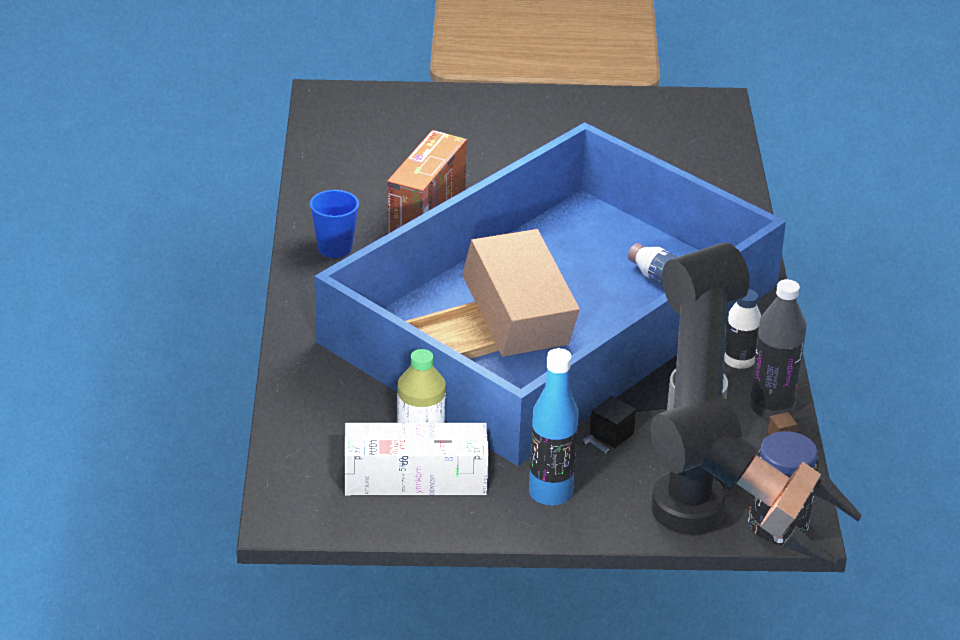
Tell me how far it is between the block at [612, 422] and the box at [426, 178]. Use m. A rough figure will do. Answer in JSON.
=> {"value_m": 0.6}
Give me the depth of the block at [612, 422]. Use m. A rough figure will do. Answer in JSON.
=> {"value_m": 3.0}
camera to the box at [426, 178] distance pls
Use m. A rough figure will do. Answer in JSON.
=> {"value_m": 3.3}
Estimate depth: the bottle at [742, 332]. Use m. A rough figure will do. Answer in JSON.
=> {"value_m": 3.1}
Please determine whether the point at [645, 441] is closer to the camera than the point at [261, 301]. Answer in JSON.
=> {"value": true}
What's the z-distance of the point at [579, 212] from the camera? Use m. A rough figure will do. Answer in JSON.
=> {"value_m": 3.5}
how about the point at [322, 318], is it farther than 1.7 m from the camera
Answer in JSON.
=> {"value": true}
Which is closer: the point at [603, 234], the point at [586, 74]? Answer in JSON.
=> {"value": "point at [603, 234]"}
